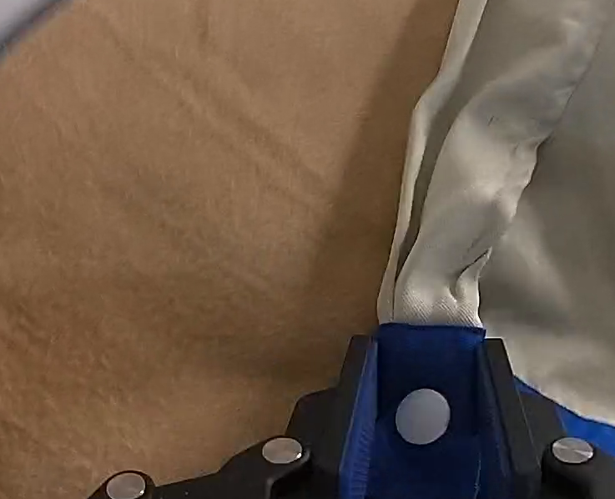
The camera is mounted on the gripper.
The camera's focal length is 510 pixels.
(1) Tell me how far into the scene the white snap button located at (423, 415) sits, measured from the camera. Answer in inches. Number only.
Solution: 4.4
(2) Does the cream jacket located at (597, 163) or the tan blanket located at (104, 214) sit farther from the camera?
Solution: cream jacket
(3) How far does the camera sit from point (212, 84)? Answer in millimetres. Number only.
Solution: 132
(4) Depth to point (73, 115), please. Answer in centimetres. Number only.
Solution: 11.9
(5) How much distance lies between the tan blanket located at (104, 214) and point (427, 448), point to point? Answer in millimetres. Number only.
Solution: 94
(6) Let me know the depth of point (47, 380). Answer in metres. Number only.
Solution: 0.104
